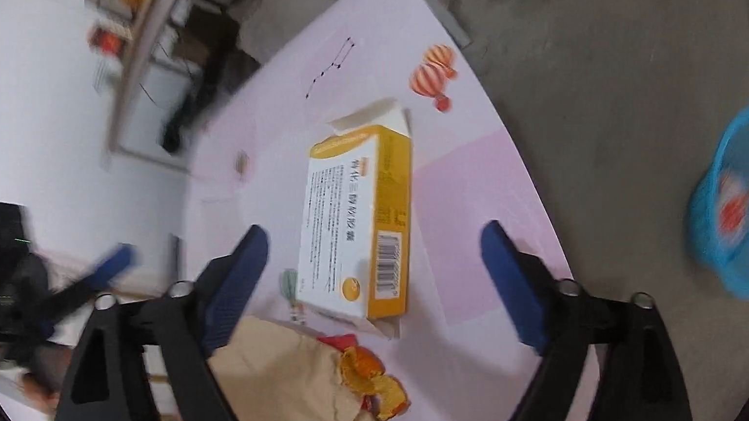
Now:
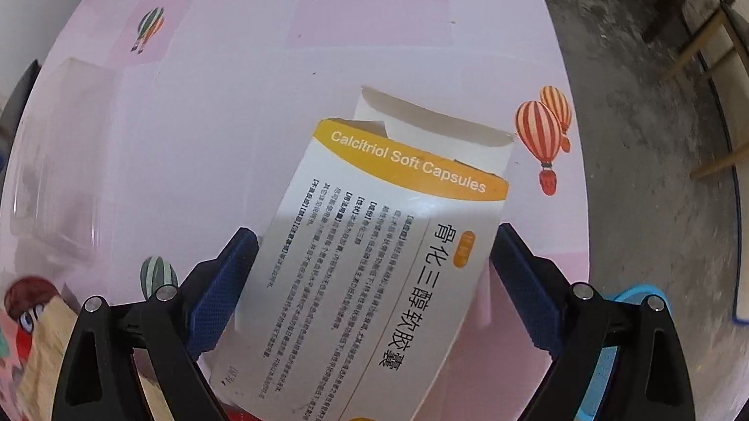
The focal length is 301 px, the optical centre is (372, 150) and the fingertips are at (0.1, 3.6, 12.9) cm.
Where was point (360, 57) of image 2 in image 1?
[335, 112]
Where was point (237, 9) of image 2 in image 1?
[279, 127]
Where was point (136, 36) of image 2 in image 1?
[237, 173]
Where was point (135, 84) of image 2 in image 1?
[247, 196]
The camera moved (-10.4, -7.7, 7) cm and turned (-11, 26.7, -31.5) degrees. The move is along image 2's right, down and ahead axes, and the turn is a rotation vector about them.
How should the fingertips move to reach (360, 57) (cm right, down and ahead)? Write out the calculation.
In image 1: (335, 112)
Lens distortion: small
With the camera's turn undone = (335, 112) rotated by (11, -26.7, 31.5) degrees = (225, -20)
Shift in x = 225 − 360 = -135 px
Pixels from centre = 225 − 372 = -147 px
Depth = (focal length × move right − pixels from centre × move ahead) ÷ shift = (301 × (-10.4) − (-147) × 7) ÷ (-135) = (-3130.4 − (-1029)) ÷ (-135) = -2101.4 ÷ (-135) = 15.6 cm
Right of the camera ≈ -0.6 cm
Down from the camera ≈ -5.0 cm
Offset = (right, down, depth) − fingertips = (-0.6, -5.0, 15.6) − (0.1, 3.6, 12.9) = (-0.7, -8.6, 2.7) cm
Between the fingers? no
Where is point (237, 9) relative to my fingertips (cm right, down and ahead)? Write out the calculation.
In image 1: (279, 127)
Lens distortion: too large to triangulate
Depth by eye ≈ 17.8 cm
Right of the camera ≈ -9.4 cm
Down from the camera ≈ -9.8 cm
Offset = (right, down, depth) − fingertips = (-9.4, -9.8, 17.8) − (0.1, 3.6, 12.9) = (-9.5, -13.4, 4.9) cm
Between the fingers? no
